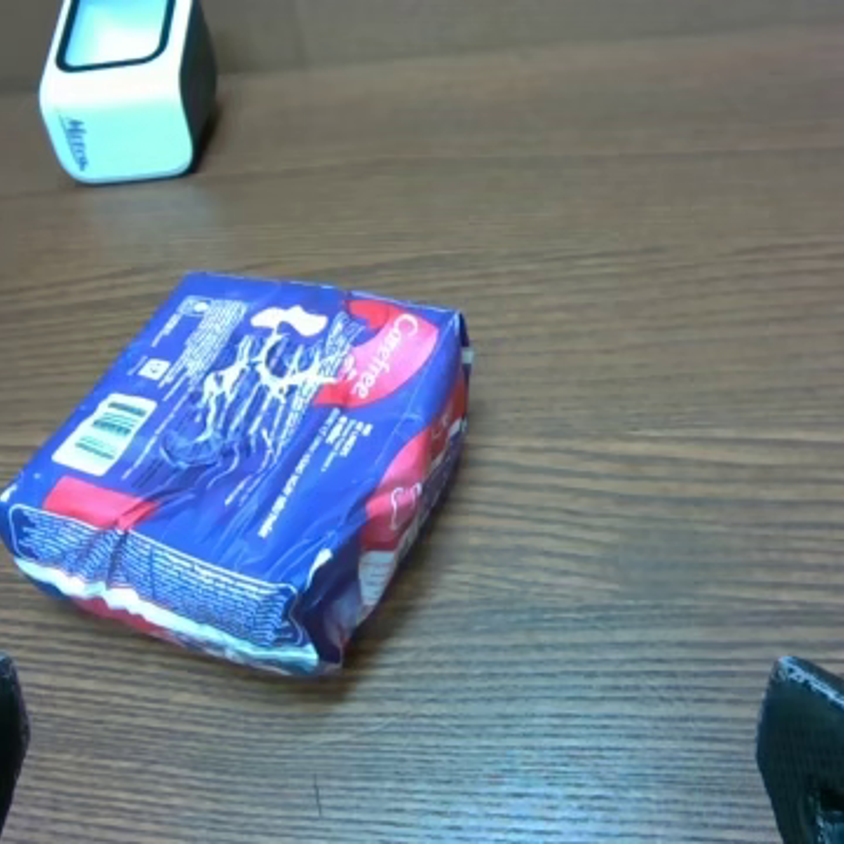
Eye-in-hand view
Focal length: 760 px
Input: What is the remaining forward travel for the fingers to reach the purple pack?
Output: 11.3 centimetres
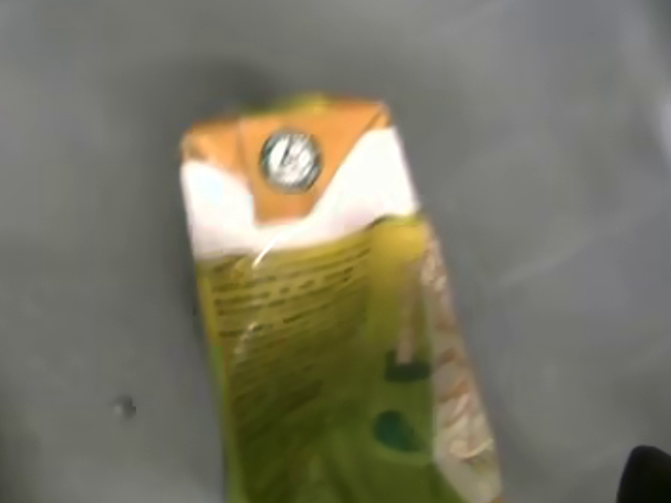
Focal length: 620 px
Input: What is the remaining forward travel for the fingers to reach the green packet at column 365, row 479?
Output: 1.1 centimetres
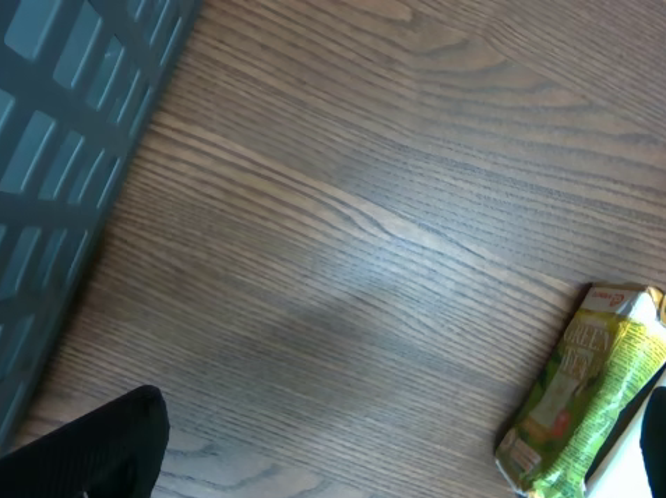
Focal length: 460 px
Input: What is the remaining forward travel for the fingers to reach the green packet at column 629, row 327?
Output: 13.0 centimetres
